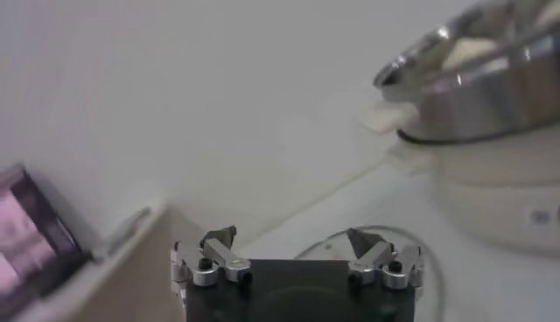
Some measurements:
Q: Which is the more distant of point <394, 177> and point <468, 108>?
A: Point <394, 177> is farther.
Q: how far point <284, 295> from point <3, 206>
A rough figure will do.
A: Close to 81 cm.
Q: I'd like the distance from the camera to point <3, 206>. A rough figure will do.
A: I'd estimate 64 cm.
Q: Give the 3D distance separating point <394, 177> and point <468, 108>. A rough figure will do.
A: Somewhere around 35 cm.
Q: closest to cam between point <284, 295> and point <254, 200>?
A: That's point <284, 295>.
Q: So how far away from us is point <484, 36> in this picture? A rough figure will do.
A: Close to 40 cm.
Q: Need depth of point <222, 296> from the camera. A rough figure will do.
A: 13 cm or so.
